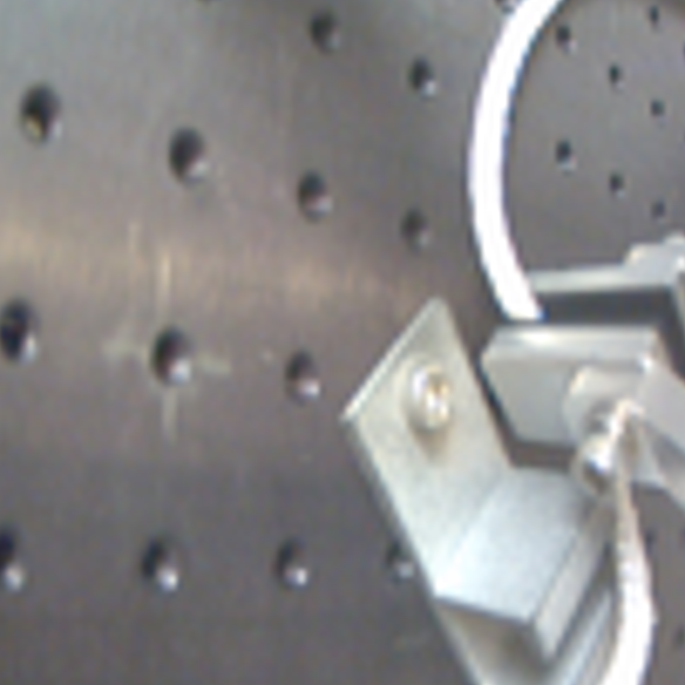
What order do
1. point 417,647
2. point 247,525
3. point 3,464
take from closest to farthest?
point 3,464, point 247,525, point 417,647

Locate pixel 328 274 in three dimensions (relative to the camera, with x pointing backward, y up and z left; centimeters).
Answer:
(-12.8, 0.9, 0.2)

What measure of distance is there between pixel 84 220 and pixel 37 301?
12mm

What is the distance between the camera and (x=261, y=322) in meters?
0.119

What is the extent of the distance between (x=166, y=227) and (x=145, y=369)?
1.7cm

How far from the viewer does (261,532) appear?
11.8cm

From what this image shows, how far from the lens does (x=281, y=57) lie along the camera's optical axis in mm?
123

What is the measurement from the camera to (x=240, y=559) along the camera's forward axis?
0.380 ft

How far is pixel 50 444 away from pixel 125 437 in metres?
0.012

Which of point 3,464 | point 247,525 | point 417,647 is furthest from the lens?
point 417,647

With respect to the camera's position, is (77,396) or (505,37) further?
(505,37)

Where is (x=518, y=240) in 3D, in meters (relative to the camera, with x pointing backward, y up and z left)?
(-0.159, 0.018, -0.040)

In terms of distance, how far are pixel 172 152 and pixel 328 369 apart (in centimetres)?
4.0

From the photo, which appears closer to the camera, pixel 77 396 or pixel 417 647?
pixel 77 396

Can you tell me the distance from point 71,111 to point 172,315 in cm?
2.9

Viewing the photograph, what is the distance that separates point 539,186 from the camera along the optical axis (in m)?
0.164

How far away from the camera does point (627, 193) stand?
0.618 feet

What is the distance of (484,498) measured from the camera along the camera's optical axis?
146 millimetres

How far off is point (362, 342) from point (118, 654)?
60 mm

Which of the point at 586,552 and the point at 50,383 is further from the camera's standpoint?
the point at 586,552

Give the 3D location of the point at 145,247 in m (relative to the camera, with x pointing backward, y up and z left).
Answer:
(-0.108, 0.011, 0.031)

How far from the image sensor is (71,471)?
0.100 metres

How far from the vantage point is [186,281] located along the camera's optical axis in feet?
0.366
